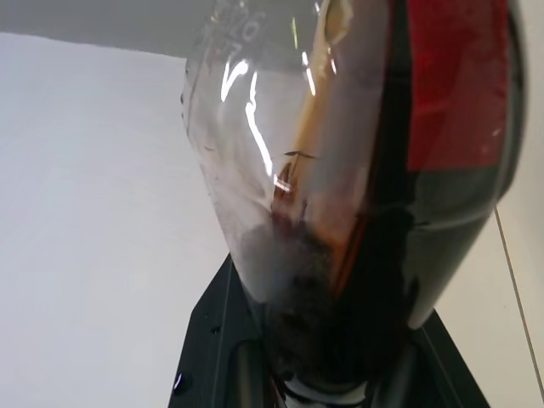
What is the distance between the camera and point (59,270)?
Approximately 0.395 m.

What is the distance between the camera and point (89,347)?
Approximately 0.373 m.

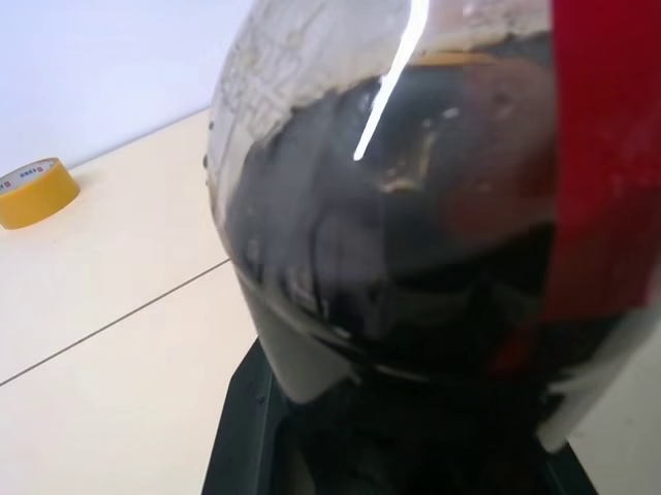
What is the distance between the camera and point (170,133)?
Approximately 0.524 m.

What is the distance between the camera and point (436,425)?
Approximately 0.059 m.

